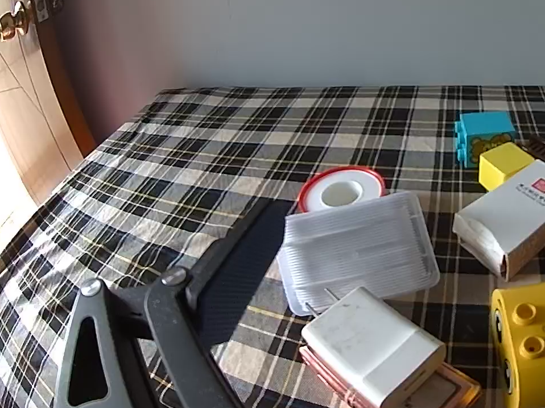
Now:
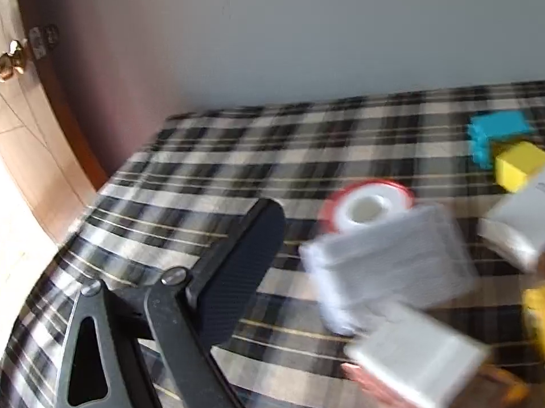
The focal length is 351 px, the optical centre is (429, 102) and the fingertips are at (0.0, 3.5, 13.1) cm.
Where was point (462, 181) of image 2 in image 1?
[443, 177]
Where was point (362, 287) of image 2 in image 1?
[325, 270]
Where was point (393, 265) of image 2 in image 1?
[360, 250]
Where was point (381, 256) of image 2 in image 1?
[348, 240]
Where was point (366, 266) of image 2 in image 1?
[331, 248]
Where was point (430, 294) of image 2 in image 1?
[394, 284]
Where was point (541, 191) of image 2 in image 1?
[520, 192]
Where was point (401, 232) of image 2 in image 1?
[371, 219]
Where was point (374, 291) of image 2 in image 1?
[337, 274]
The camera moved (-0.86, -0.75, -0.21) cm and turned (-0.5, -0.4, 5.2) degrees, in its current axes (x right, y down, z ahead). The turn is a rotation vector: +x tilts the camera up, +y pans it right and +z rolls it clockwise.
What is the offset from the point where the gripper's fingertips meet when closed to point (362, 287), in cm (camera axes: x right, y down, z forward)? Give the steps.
In image 1: (325, 270)
Lens distortion: too large to triangulate
Depth ≈ 16.2 cm
Right of the camera ≈ -3.5 cm
Down from the camera ≈ 9.7 cm
Offset = (right, down, depth) - fingertips = (-3.5, 9.7, 16.2) - (0.0, 3.5, 13.1) = (-3.5, 6.2, 3.1) cm
Would closing now pinch that exact spot? no
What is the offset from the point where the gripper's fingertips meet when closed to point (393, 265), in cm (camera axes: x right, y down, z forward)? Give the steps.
In image 1: (360, 250)
Lens distortion: too large to triangulate
Depth ≈ 16.8 cm
Right of the camera ≈ -1.8 cm
Down from the camera ≈ 8.5 cm
Offset = (right, down, depth) - fingertips = (-1.8, 8.5, 16.8) - (0.0, 3.5, 13.1) = (-1.8, 5.0, 3.7) cm
Would closing now pinch that exact spot? no
